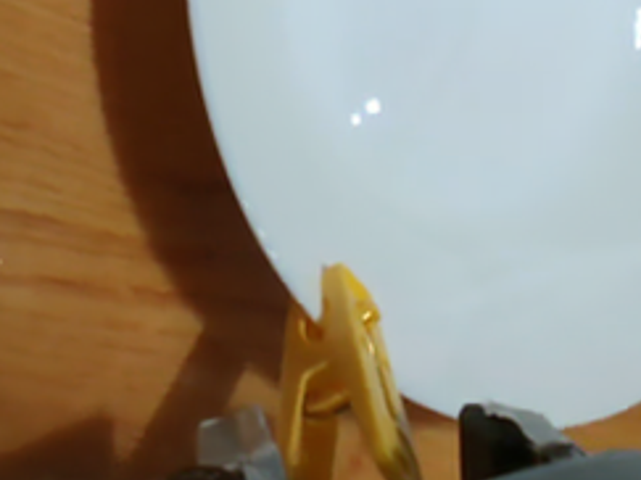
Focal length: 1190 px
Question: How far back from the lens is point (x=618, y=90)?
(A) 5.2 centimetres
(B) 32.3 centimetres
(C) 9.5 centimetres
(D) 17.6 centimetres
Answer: B

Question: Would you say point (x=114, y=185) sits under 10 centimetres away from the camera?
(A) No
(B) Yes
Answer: A

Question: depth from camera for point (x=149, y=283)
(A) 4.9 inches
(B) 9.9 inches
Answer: B

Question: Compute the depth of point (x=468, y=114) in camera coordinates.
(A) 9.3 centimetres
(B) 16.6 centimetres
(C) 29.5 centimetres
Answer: C

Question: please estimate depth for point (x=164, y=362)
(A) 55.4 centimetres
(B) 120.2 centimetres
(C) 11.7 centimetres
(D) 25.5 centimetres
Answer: D

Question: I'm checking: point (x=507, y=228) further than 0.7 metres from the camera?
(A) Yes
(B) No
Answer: B

